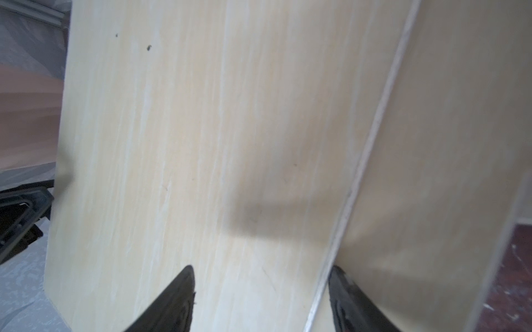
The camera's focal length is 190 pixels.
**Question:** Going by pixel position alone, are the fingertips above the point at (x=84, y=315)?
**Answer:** Yes.

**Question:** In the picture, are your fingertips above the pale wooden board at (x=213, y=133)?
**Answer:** No.

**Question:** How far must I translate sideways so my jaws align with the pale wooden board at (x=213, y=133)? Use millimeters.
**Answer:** The lateral move that lines the hand up with the pale wooden board at (x=213, y=133) is 32 mm to the left.

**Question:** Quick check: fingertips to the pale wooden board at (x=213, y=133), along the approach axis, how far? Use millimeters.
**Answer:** The approach depth from the fingertips to the pale wooden board at (x=213, y=133) is about 58 mm.

